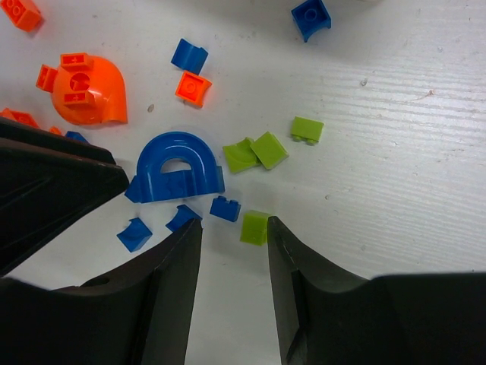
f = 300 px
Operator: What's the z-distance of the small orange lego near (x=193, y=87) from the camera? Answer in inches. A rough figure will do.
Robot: Approximately 7 inches.
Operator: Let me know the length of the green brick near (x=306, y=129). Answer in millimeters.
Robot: Looks like 16 millimeters.
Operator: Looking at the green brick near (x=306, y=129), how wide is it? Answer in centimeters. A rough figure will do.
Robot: About 1 centimeter.
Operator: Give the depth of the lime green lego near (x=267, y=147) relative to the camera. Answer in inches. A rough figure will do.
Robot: Roughly 6 inches from the viewpoint.
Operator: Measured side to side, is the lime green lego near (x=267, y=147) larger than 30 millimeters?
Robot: no
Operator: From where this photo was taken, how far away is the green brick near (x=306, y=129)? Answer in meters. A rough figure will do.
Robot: Its depth is about 0.16 meters.
